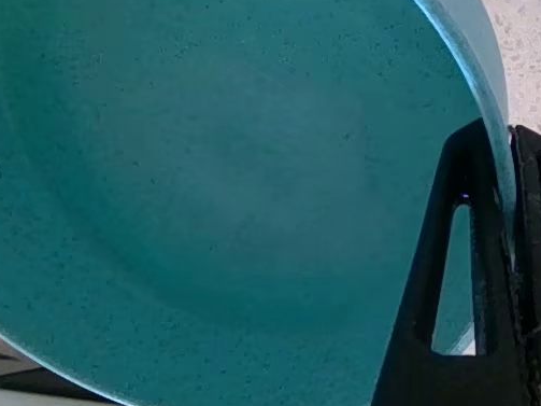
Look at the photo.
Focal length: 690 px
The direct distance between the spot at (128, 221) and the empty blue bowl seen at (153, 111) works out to 3.1 cm.
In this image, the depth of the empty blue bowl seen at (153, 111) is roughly 18.9 cm.
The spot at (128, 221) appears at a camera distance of 19.9 cm.
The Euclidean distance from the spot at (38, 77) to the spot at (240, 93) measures 4.8 cm.
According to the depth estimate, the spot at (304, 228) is 18.9 cm from the camera.
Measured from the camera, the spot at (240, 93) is 18.0 cm away.
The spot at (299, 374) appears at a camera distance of 18.2 cm.
